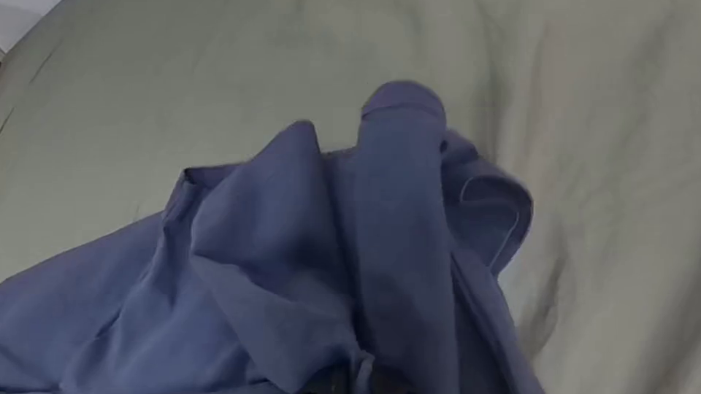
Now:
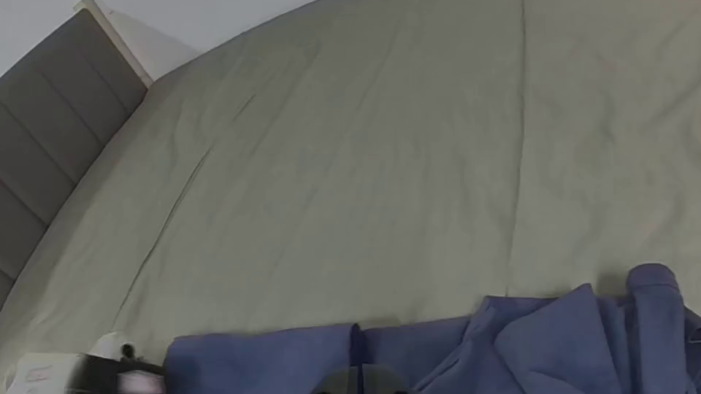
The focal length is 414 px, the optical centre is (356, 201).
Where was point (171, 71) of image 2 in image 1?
[20, 38]
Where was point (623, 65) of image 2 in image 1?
out of view
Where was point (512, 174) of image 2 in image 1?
[192, 73]
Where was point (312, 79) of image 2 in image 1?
[94, 21]
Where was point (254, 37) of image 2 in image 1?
out of view
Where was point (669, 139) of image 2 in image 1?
out of view
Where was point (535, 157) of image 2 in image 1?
[220, 49]
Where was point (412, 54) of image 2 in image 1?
out of view
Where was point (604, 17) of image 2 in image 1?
out of view
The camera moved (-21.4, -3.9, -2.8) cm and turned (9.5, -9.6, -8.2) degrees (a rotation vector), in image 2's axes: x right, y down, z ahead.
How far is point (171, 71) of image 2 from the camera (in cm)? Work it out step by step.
Same point in image 1: (20, 38)
Lens distortion: too large to triangulate
Depth ≈ 125.1 cm
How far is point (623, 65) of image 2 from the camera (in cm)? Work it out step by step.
Same point in image 1: out of view, so can't triangulate
Depth ≈ 40.6 cm
